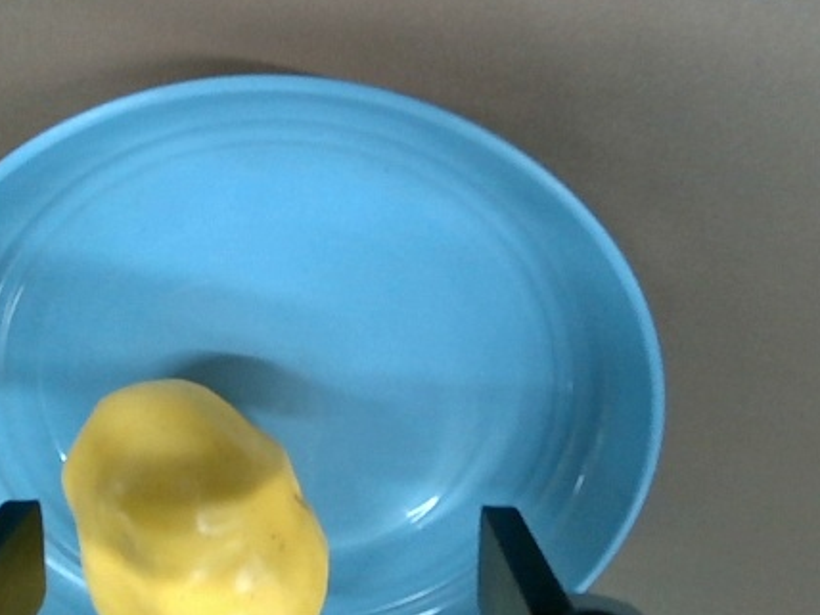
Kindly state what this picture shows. The picture shows a lumpy yellow item on a glossy blue plate, with the dark fingers of a gripper at the lower edge.
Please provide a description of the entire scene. A round blue plate with a raised rim rests on a plain brownish-grey surface, and a lumpy yellow object is on the plate. Two dark gripper fingers are visible at the bottom of the view, one on either side of the yellow object.
Relative move from jaws to the point at pixel [204, 554]? I need it in mm. 14 to the left; 8 down; 0 back
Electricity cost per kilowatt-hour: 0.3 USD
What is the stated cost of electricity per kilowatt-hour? The stated cost is 0.3 USD per kilowatt-hour.
I need to know whether the light-blue plate at pixel [468, 290] is less than 160 mm from the hand's fingertips. Yes
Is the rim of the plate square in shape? No, it is rounded.
